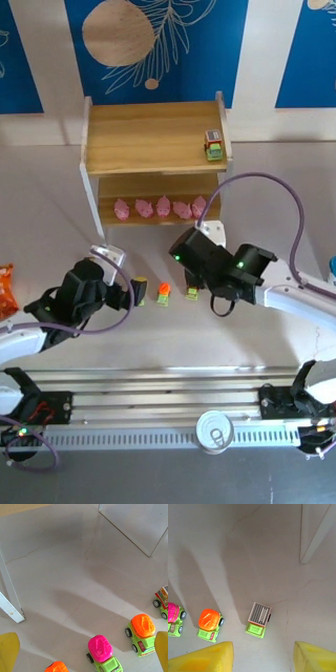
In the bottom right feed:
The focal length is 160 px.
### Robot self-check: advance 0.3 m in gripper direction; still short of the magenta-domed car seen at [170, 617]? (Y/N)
N.

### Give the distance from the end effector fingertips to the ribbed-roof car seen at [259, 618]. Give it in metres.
0.129 m.

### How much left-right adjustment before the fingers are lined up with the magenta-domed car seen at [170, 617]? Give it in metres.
Left by 0.135 m.

